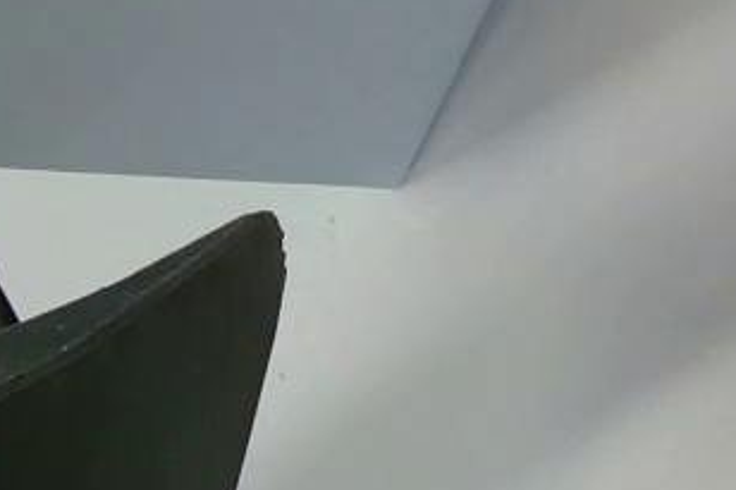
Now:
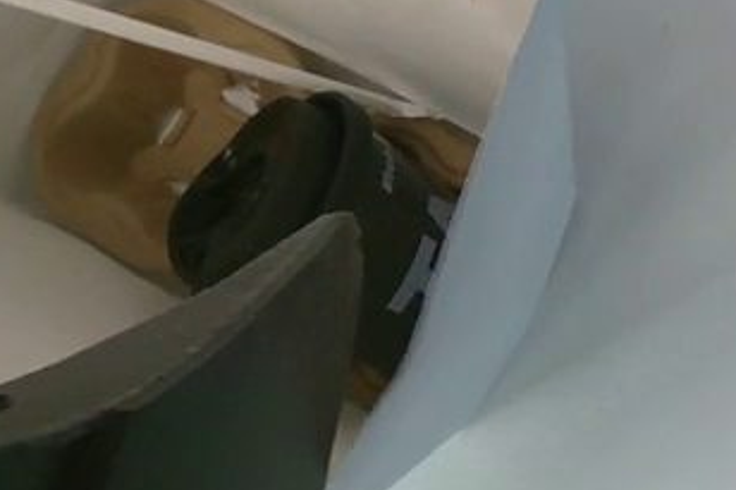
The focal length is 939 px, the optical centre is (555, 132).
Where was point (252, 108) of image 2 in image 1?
out of view
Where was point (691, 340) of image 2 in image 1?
[655, 101]
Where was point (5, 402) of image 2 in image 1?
on the gripper
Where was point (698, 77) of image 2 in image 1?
out of view
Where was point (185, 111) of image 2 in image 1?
out of view
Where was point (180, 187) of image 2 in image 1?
out of view
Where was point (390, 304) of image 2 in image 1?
hidden
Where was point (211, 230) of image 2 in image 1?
out of view
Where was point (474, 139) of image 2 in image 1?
out of view
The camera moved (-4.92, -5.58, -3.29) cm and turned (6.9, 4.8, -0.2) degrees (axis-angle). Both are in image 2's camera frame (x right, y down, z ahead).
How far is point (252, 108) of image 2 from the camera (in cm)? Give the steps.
Same point in image 1: out of view, so can't triangulate
Depth: about 41.6 cm
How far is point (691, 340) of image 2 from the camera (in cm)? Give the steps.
Same point in image 1: (655, 101)
Lens distortion: small
With the camera's turn undone = (655, 101) rotated by (-6.9, -4.8, 0.2) degrees = (576, 214)
Parallax in y = 214 - 340 = -126 px
Pixels from centre = 214 - 132 = 82 px
Depth = (focal length * move down - pixels from centre * move ahead) / parallax = (939 * (-5.58) - 82 * (-3.29)) / (-126) = (-5239.62 - (-269.78)) / (-126) = -4969.84 / (-126) = 39.4 cm
